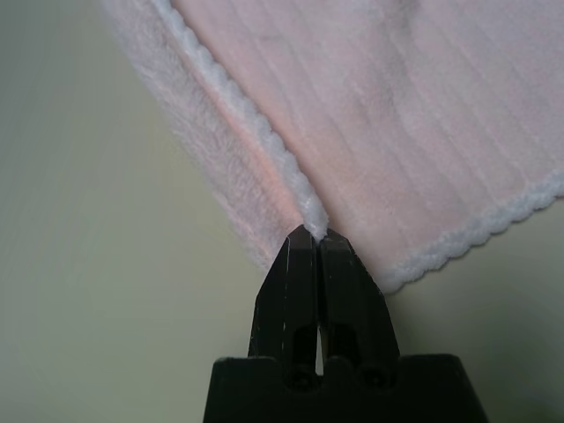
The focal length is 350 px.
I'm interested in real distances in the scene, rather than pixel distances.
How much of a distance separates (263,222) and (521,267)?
10.1 cm

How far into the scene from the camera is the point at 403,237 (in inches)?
5.46

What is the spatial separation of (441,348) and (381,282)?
0.107ft

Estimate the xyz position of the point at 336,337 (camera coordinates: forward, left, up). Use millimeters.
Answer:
(79, -14, -29)

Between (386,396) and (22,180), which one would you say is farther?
(22,180)

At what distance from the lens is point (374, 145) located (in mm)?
147

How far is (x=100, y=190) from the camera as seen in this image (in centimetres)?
15.6

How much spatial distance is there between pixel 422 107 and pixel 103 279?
0.512 ft

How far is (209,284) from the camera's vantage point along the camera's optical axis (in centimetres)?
14.3

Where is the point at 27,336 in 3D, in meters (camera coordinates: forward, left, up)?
(0.146, 0.106, -0.054)

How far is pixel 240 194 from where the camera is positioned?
0.14 meters

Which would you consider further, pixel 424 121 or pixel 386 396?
pixel 424 121

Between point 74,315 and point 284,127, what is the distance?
0.12 meters

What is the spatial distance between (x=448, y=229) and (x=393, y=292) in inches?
1.32

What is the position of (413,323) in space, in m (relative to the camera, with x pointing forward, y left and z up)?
(0.132, -0.052, -0.043)

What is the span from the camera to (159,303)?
0.14 metres

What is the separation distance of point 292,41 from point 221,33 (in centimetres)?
3.5

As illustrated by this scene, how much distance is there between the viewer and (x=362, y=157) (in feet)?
0.48

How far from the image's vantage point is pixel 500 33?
0.497 feet

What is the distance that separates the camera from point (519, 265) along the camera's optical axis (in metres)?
0.13
